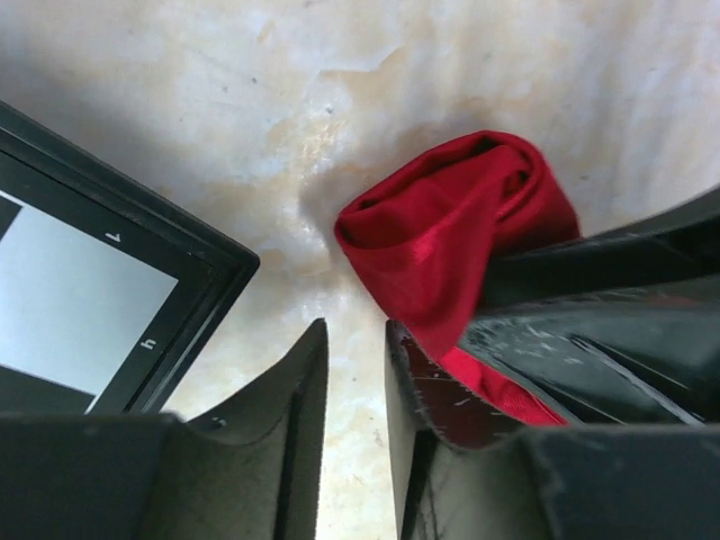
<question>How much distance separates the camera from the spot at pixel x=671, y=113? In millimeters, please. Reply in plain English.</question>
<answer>The spot at pixel x=671, y=113 appears at a camera distance of 206mm.</answer>
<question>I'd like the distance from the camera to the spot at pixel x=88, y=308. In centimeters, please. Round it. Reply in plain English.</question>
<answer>In this image, the depth of the spot at pixel x=88, y=308 is roughly 11cm.</answer>
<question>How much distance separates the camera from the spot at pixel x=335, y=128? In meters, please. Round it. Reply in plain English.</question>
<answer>Looking through the camera, the spot at pixel x=335, y=128 is about 0.14m away.</answer>
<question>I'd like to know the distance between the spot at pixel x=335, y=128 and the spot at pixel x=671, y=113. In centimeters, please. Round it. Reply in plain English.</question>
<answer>A straight line from the spot at pixel x=335, y=128 to the spot at pixel x=671, y=113 would be 15cm long.</answer>
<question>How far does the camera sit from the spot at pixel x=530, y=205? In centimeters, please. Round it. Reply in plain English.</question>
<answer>Looking through the camera, the spot at pixel x=530, y=205 is about 15cm away.</answer>
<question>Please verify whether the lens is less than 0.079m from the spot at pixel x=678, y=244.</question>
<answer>nope</answer>
